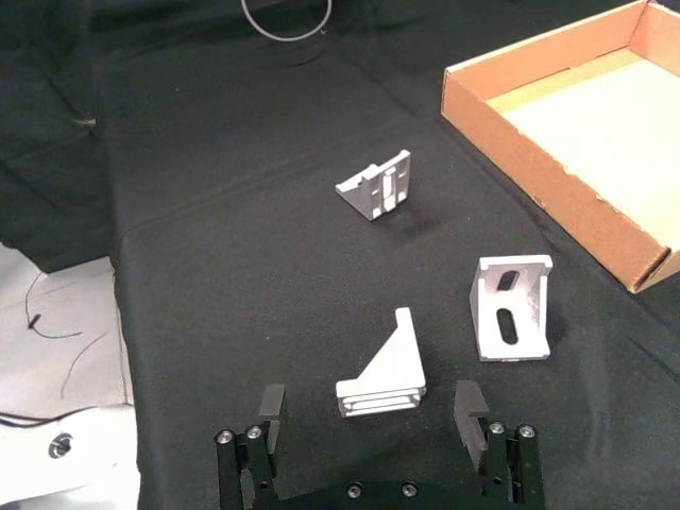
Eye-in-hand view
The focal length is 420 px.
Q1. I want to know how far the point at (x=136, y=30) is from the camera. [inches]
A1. Depth: 19.3 in.

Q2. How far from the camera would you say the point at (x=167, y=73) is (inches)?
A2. About 16.7 in.

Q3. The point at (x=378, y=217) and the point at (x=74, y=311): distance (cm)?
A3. It's about 119.0 cm.

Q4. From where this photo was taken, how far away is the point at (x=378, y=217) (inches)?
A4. 11.3 in from the camera.

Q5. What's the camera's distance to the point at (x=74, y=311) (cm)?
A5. Depth: 117.2 cm.

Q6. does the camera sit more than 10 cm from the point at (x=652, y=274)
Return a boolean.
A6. true

